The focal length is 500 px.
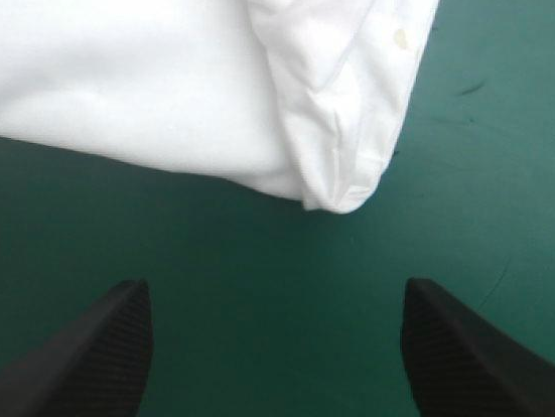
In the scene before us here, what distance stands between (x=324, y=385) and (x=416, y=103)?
4.30 inches

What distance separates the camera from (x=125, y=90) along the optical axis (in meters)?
0.161

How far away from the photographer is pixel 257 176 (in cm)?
16.9

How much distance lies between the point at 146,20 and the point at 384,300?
0.126 metres

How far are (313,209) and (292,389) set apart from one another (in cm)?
7.4

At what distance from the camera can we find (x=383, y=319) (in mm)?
185

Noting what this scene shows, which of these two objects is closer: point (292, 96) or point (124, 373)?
point (124, 373)

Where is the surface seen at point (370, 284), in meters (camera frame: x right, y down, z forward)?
(0.033, 0.027, 0.181)

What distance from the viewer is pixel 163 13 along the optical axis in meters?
0.155

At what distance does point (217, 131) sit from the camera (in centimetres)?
16.5

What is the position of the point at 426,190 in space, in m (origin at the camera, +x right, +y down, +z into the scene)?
(0.051, -0.006, 0.172)

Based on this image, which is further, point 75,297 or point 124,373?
point 75,297

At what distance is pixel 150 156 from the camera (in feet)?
0.542

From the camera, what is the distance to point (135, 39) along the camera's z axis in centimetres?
15.6

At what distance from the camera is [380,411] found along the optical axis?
0.643 ft

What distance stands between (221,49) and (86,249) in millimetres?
85

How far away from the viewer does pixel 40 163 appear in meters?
0.169

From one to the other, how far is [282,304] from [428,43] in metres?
0.102

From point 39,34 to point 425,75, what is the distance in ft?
0.404

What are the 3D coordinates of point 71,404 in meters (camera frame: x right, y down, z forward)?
(-0.032, 0.031, 0.080)
